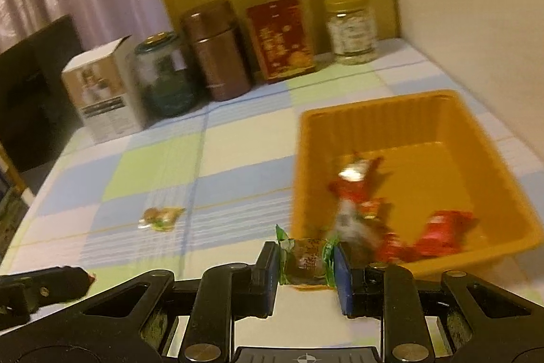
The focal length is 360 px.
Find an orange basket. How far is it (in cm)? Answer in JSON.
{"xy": [442, 161], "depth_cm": 42.5}
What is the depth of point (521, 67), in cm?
38.2
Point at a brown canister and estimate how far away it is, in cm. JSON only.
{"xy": [210, 26], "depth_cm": 62.1}
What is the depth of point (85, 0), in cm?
128.0
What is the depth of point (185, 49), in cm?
66.6
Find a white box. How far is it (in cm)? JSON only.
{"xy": [99, 77], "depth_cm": 59.9}
